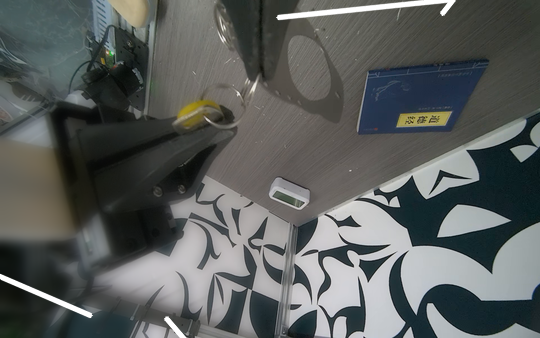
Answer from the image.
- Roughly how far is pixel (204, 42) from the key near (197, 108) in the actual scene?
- Roughly 410 mm
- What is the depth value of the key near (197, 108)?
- Roughly 89 mm
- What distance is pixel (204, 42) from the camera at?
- Roughly 407 mm
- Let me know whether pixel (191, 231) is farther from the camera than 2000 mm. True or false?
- False
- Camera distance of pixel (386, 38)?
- Roughly 336 mm
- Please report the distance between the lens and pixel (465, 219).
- Roughly 414 mm
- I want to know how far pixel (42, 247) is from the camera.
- Roughly 131 mm
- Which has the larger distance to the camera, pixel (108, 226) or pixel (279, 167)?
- Pixel (279, 167)
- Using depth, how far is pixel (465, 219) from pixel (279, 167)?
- Roughly 463 mm
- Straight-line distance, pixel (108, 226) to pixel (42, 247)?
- Roughly 75 mm
